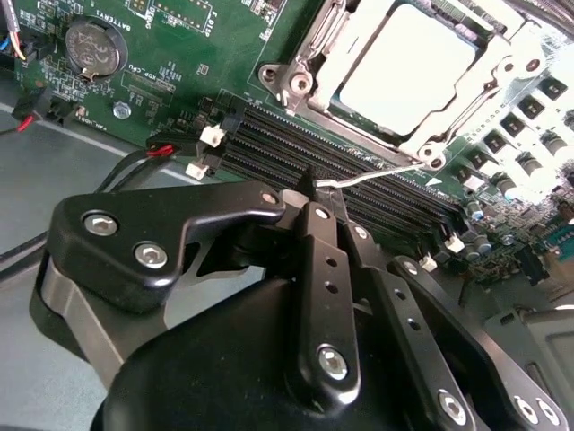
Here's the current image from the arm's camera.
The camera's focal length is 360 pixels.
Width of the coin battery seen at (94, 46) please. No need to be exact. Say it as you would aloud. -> two centimetres
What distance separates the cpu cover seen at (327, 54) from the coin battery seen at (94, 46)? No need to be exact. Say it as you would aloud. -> nine centimetres
